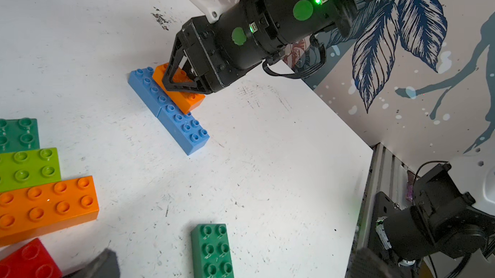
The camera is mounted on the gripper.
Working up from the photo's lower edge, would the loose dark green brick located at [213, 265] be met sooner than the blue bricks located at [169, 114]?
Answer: yes
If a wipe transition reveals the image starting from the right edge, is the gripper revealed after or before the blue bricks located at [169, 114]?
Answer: before
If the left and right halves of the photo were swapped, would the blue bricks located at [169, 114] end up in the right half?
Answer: yes
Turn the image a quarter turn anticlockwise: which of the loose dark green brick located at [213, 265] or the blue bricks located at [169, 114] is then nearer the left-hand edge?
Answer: the blue bricks
